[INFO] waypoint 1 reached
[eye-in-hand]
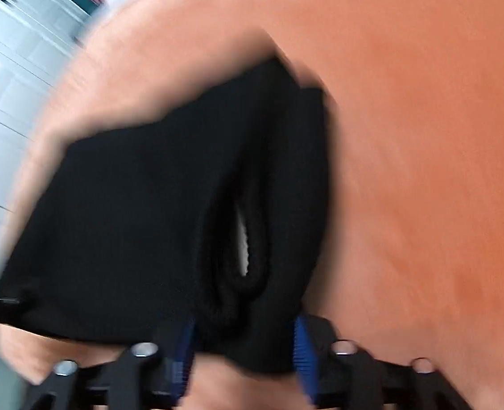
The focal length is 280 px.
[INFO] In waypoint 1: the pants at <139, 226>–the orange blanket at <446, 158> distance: 8 in.
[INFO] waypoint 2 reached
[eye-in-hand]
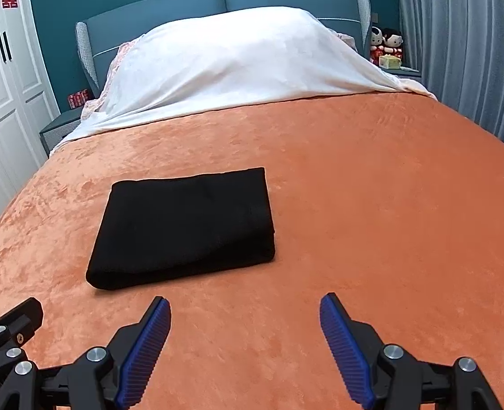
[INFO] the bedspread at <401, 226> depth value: 16 in.
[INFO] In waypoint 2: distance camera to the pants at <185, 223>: 16 in.
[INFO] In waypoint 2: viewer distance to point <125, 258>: 15 in.
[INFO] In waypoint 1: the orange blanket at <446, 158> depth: 5 in.
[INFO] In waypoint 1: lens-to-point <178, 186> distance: 7 in.
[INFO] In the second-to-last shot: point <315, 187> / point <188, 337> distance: 4 in.
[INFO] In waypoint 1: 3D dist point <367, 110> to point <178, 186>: 5 in.
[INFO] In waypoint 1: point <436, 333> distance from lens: 4 in.
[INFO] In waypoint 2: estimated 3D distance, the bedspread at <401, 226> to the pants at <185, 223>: 14 in.
